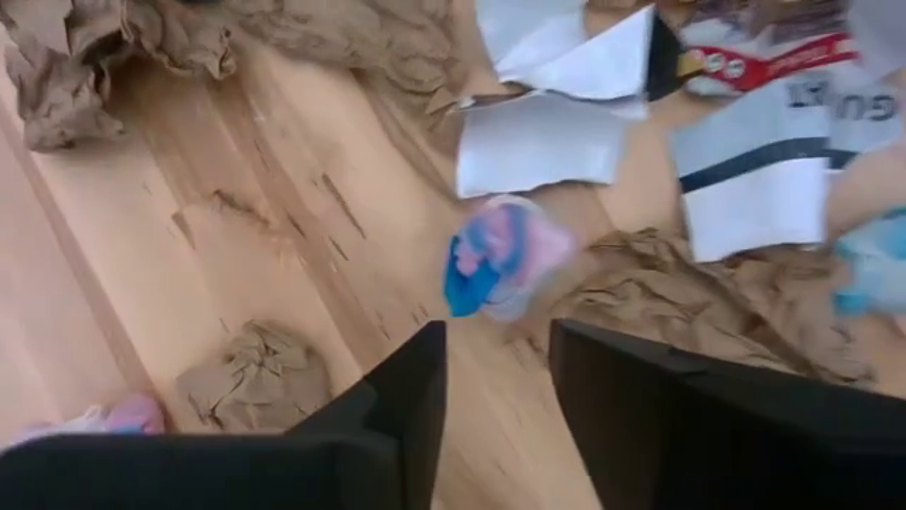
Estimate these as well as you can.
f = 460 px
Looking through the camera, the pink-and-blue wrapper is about 6.9 in away.
